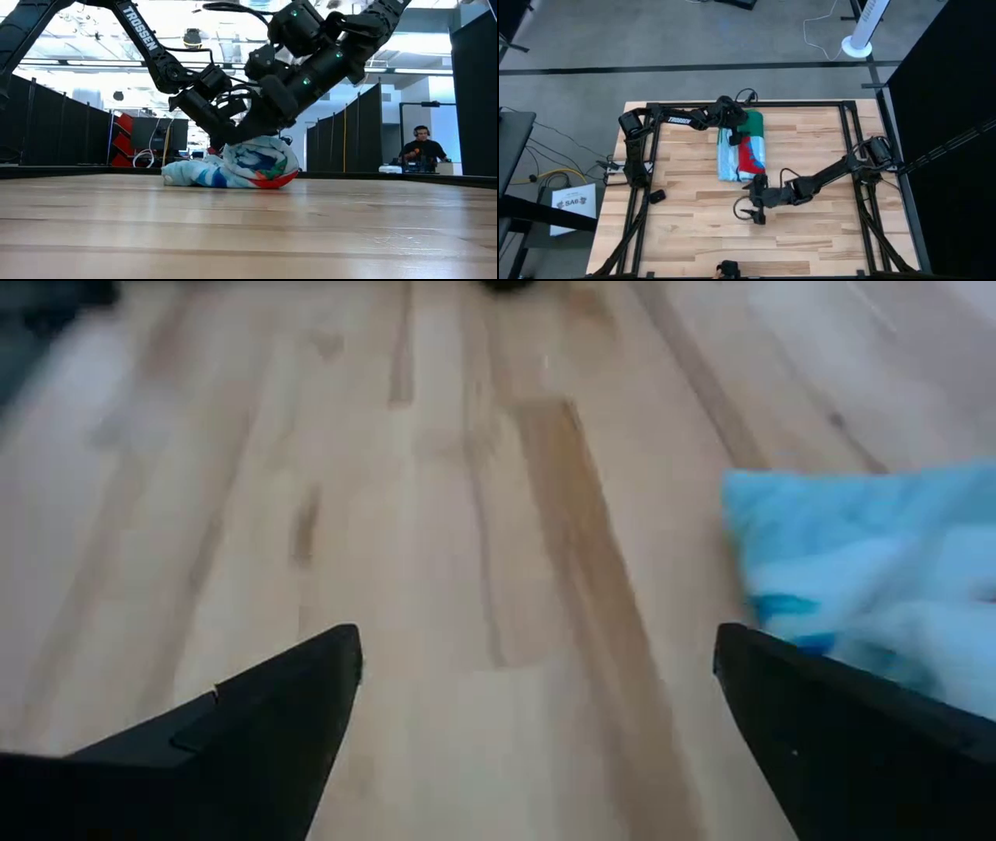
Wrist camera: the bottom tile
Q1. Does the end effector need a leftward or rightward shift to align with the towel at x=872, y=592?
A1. Right.

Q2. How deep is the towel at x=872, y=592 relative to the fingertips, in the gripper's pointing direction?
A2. 8.7cm.

